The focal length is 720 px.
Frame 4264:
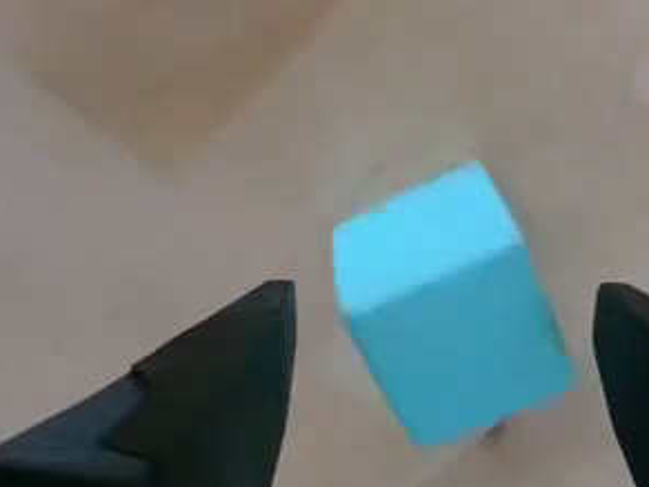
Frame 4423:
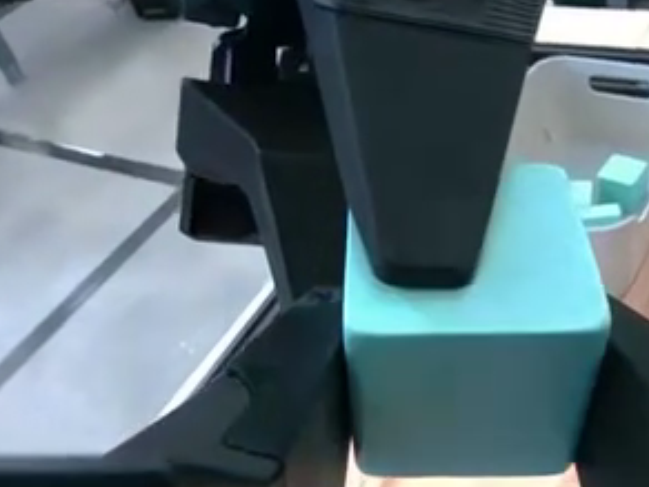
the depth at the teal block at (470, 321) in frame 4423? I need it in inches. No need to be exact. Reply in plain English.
Maybe 3 in.
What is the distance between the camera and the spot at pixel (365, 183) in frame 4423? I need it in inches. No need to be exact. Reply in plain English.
I'd say 3 in.
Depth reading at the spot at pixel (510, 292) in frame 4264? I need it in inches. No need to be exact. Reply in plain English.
4 in or so.
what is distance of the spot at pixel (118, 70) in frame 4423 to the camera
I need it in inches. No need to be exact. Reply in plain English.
The spot at pixel (118, 70) in frame 4423 sits about 127 in away.
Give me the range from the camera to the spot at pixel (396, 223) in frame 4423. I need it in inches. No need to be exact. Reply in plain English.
It's roughly 3 in from the lens.
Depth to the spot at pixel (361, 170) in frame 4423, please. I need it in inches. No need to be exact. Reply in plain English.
3 in.
